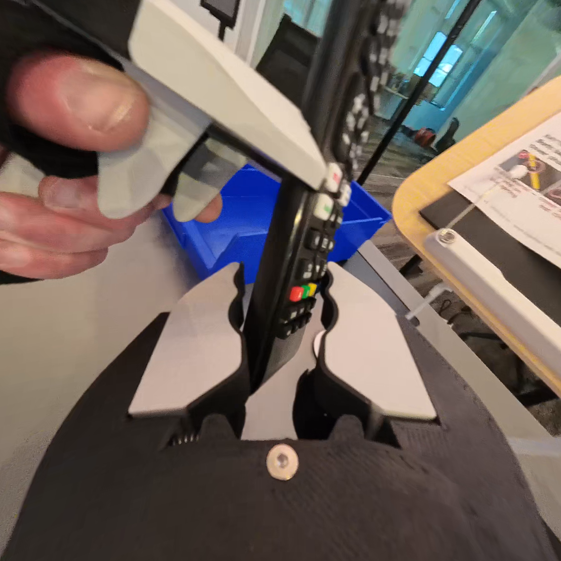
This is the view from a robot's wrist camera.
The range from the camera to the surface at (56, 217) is 105 millimetres.
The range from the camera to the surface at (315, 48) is 1043 millimetres.
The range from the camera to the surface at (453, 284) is 207 millimetres.
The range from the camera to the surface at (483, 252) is 200 millimetres.
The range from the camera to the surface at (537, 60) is 3504 millimetres.
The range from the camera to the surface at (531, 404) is 1444 millimetres.
